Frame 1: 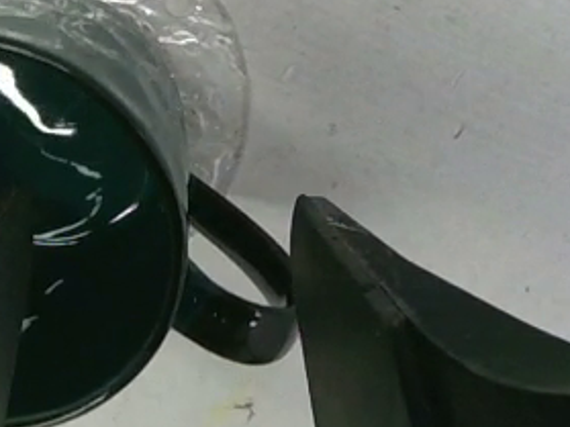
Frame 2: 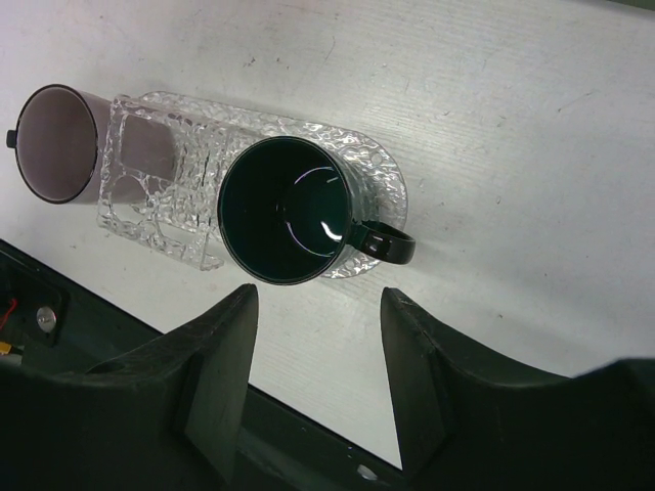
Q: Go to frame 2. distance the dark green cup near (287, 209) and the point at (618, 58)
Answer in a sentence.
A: The real-world distance between the dark green cup near (287, 209) and the point at (618, 58) is approximately 0.240 m.
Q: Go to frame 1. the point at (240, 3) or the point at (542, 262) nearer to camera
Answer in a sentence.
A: Of the point at (240, 3) and the point at (542, 262), nearest the camera position is the point at (240, 3).
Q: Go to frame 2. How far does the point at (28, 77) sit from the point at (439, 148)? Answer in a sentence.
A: The direct distance between the point at (439, 148) and the point at (28, 77) works out to 0.441 m.
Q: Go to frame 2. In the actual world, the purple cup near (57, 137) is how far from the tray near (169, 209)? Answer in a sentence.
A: Between the purple cup near (57, 137) and the tray near (169, 209), the distance is 0.146 m.
